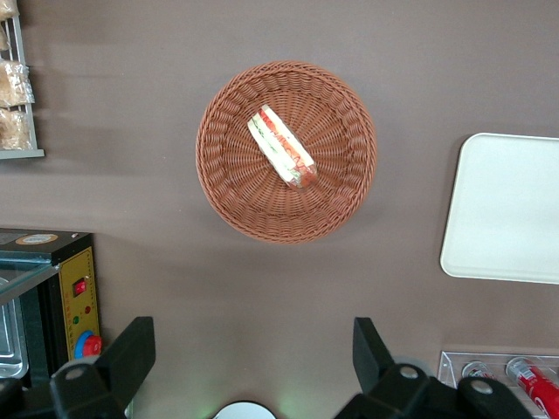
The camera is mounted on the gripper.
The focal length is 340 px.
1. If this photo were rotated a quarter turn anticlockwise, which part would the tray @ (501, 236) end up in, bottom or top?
top
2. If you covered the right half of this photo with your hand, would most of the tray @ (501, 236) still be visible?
no
